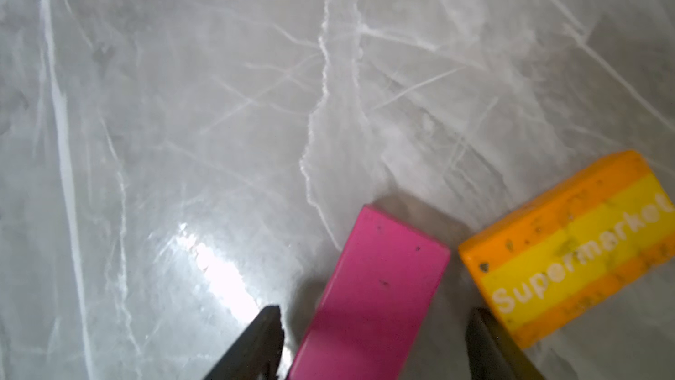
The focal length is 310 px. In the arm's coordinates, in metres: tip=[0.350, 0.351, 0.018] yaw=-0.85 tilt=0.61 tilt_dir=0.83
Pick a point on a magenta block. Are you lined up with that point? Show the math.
Magenta block: pixel (345, 370)
Going straight down, the gripper lands at: (376, 325)
Offset right in the image ≈ -0.008 m
Offset up in the image ≈ -0.009 m
Image right, in the arm's axes = (cos(yaw), sin(yaw)) = (cos(-0.85), sin(-0.85)) = (0.660, -0.751)
Image up, in the arm's axes = (-sin(yaw), cos(yaw)) = (0.751, 0.660)
Move = offset right × image right + offset up × image up = -0.008 × (0.660, -0.751) + (-0.009) × (0.751, 0.660) = (-0.012, 0.000) m
New position = tip + move = (0.350, 0.351) + (-0.012, 0.000) = (0.338, 0.351) m
Distance to move = √((-0.012)² + 0.000²) = 0.012 m
Lined up (within 0.02 m)? 0.012 < 0.02, so yes
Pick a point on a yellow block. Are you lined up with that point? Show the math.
Yellow block: pixel (604, 227)
Going straight down, the gripper lands at: (376, 325)
Offset right in the image ≈ 0.065 m
Offset up in the image ≈ 0.029 m
Image right, in the arm's axes = (cos(yaw), sin(yaw)) = (cos(-0.85), sin(-0.85)) = (0.660, -0.751)
Image up, in the arm's axes = (-sin(yaw), cos(yaw)) = (0.751, 0.660)
Move = offset right × image right + offset up × image up = 0.065 × (0.660, -0.751) + 0.029 × (0.751, 0.660) = (0.065, -0.030) m
New position = tip + move = (0.350, 0.351) + (0.065, -0.030) = (0.415, 0.321) m
Distance to move = √(0.065² + (-0.030)²) = 0.072 m
Lined up (within 0.02 m)? 0.072 ≥ 0.02, so no
